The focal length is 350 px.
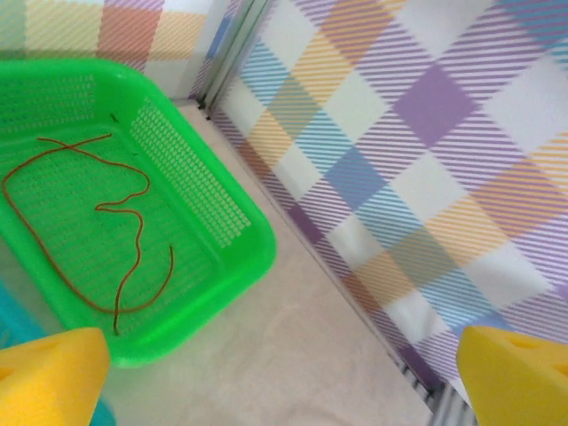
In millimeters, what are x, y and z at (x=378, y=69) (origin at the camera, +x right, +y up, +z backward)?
(153, 222, -532)

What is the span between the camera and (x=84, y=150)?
0.49m

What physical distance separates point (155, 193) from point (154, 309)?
0.18 meters

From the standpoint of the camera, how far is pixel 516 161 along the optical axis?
0.47 meters

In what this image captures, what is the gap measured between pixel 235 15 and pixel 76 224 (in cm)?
43.5

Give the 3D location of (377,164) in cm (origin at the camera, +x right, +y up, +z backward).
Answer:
(16.5, 8.3, -58.3)

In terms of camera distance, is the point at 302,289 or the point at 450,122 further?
the point at 302,289

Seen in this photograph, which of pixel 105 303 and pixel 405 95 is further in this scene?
pixel 405 95

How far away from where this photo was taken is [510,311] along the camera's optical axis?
0.53 metres

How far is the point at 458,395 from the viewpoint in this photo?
0.63 metres

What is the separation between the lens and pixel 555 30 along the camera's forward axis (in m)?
0.40

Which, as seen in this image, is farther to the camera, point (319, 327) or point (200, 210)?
point (319, 327)

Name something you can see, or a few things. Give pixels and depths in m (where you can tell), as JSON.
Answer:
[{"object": "green basket", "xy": [257, 257], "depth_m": 0.452}, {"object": "orange-brown cable", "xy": [138, 222]}]

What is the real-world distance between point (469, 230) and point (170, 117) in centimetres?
47.5

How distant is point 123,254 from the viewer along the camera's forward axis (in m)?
0.44

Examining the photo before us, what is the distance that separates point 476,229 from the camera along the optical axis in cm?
52.3

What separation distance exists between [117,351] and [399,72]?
0.51 metres

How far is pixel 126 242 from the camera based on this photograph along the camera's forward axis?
0.45 m
